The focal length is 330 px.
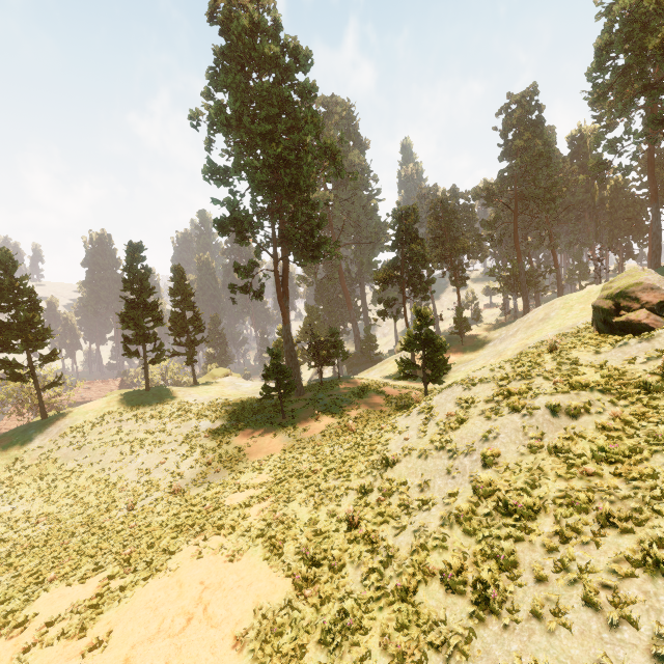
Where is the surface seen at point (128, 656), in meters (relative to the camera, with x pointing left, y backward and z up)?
(5.69, -9.27, -9.06)

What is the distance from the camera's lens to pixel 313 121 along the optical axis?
102 feet

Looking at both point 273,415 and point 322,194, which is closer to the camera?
point 273,415

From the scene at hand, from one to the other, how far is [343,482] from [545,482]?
7.88 metres

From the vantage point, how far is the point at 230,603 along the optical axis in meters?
10.3

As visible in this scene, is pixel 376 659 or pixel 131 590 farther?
pixel 131 590

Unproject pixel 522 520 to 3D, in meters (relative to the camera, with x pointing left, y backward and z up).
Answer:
(-4.72, -8.23, -4.67)

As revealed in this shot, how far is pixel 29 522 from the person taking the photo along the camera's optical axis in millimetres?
21641

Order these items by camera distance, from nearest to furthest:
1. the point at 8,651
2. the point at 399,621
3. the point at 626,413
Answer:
1. the point at 399,621
2. the point at 626,413
3. the point at 8,651

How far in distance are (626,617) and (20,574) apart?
21059 millimetres

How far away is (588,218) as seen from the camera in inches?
2744

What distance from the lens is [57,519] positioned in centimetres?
2105

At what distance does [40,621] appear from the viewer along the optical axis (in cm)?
1127

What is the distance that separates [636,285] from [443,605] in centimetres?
1417

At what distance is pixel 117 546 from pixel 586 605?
1788cm

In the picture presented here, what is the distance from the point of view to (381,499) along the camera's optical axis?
1234cm

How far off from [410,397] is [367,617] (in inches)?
1005

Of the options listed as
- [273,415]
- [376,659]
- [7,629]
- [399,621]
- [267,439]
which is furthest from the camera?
[273,415]

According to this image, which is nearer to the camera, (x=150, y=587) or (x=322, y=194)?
(x=150, y=587)

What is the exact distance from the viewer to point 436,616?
743cm

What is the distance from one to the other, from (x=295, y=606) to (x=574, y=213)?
278ft

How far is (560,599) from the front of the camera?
241 inches

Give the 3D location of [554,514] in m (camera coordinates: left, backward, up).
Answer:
(-5.30, -7.91, -4.34)
